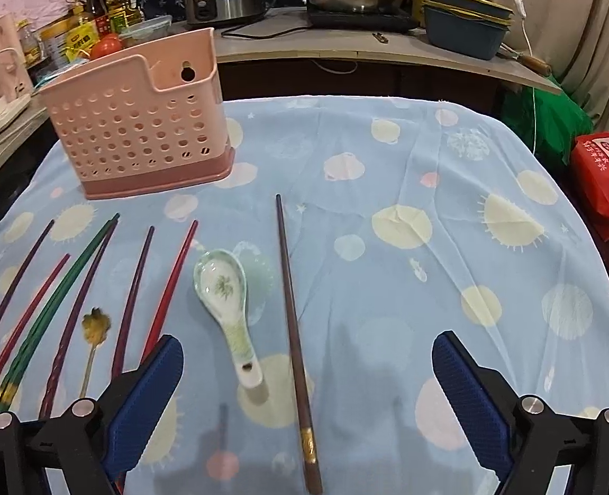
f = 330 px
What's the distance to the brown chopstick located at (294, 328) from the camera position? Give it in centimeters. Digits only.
20.9
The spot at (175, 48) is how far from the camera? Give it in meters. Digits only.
0.265
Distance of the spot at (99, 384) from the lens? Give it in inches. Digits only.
7.2
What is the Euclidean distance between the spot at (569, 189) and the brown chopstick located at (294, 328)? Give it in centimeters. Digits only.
92.9
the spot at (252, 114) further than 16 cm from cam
Yep.
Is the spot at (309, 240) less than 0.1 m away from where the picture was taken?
Nope.
